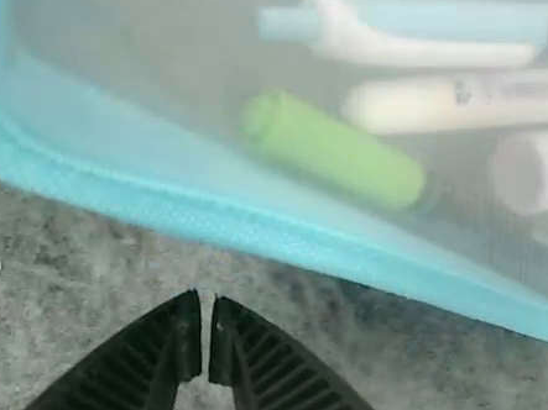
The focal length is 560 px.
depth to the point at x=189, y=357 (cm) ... 12.2
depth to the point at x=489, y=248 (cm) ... 18.2
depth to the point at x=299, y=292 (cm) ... 16.9
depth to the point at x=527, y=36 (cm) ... 17.1
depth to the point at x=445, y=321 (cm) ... 17.7
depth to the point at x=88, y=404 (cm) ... 9.0
